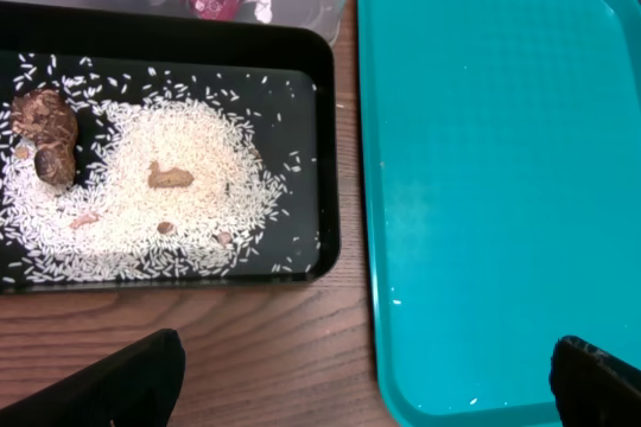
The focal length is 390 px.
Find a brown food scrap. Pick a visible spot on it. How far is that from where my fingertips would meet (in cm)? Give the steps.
Where the fingertips would meet: pixel (364, 351), depth: about 9.5 cm
Brown food scrap: pixel (46, 132), depth: about 23.9 cm
Forward = object depth - fingertip depth = 23.9 - 9.5 = 14.4 cm
Right of the fingertips: about -20.1 cm
Down from the fingertips: about -8.6 cm
Distance = sqrt(forward^2 + right^2 + down^2) = sqrt(14.4^2 + (-20.1)^2 + (-8.6)^2) = 26.2 cm
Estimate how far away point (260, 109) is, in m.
0.30
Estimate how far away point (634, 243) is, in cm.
34.3
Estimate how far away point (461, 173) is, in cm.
32.4
